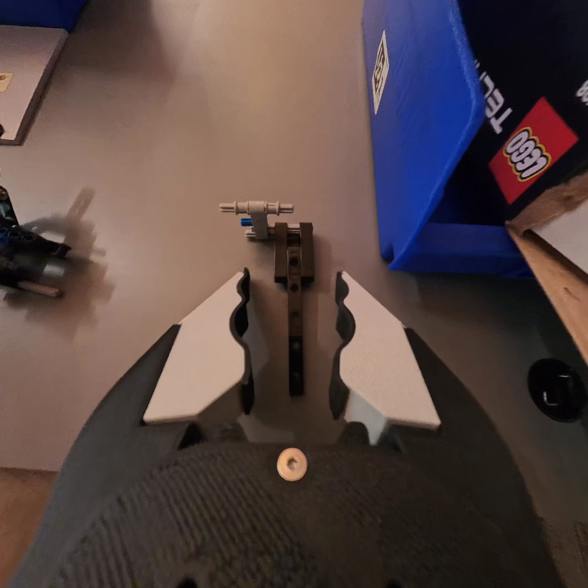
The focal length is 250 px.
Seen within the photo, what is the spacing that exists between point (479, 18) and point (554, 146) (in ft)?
0.347

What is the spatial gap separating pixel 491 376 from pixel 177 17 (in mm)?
395

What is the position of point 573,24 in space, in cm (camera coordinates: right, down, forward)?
(10.2, -9.9, 9.0)

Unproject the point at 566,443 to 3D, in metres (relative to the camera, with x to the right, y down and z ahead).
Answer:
(0.151, 0.083, 0.136)

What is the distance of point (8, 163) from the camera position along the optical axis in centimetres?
18.0

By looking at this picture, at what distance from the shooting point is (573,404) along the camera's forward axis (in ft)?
0.465

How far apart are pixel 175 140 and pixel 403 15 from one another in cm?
16.3

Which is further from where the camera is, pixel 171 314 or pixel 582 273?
pixel 171 314

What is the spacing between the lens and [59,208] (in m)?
0.170

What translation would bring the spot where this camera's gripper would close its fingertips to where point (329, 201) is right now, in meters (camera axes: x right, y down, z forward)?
(0.026, -0.053, 0.027)

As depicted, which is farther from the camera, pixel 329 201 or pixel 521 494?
pixel 329 201

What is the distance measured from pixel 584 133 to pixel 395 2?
5.19 inches

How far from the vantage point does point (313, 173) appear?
18.6 cm

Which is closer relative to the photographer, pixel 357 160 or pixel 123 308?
pixel 123 308

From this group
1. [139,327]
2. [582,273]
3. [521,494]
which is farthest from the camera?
[139,327]

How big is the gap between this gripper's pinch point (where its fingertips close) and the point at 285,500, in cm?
12.0

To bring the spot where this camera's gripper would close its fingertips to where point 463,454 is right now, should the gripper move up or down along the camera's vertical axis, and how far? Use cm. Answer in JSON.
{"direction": "down", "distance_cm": 5.0}

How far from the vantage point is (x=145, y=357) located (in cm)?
7.9

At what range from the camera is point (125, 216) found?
0.559 feet

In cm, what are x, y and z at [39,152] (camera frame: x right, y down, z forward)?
(-18.9, -10.5, 18.3)

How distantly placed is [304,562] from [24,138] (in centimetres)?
30.0

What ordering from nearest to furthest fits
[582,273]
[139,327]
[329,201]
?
1. [582,273]
2. [139,327]
3. [329,201]

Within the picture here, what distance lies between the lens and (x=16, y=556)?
0.141m

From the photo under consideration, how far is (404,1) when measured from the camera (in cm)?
12.5

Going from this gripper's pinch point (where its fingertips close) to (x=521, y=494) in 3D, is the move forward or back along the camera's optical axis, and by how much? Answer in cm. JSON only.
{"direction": "back", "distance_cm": 10.4}

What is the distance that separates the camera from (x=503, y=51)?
120 mm

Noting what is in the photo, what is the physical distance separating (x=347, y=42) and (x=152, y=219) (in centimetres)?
24.3
